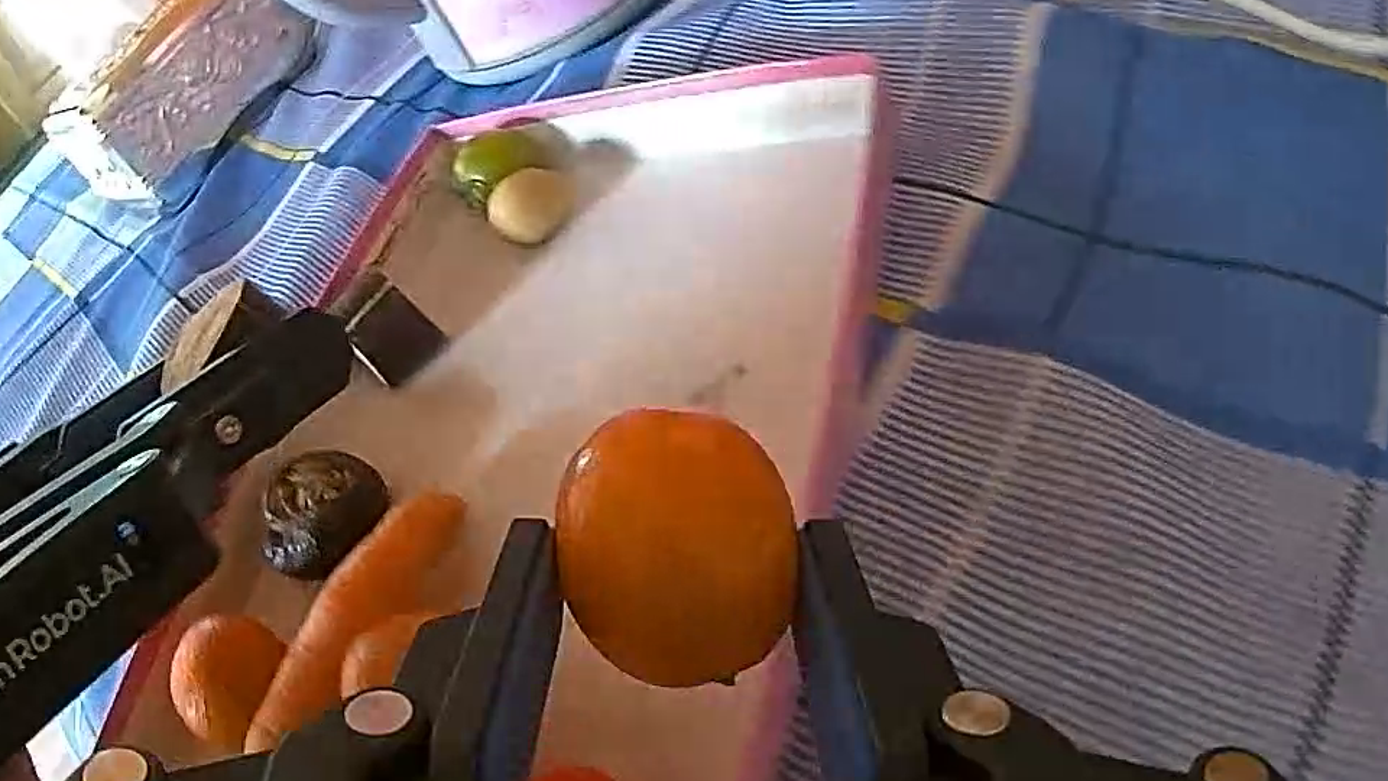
How far should the jaws open to grab the orange @ [673, 506] (cm)?
Answer: 3.1
Find the depth of the blue plaid cloth. [cm]
Answer: 16.9
How far is the orange @ [673, 506] located from the blue plaid cloth @ [1387, 428] (cm)?
Answer: 18.9
Find the distance between the orange @ [673, 506] and the camera. [cm]
Answer: 11.0
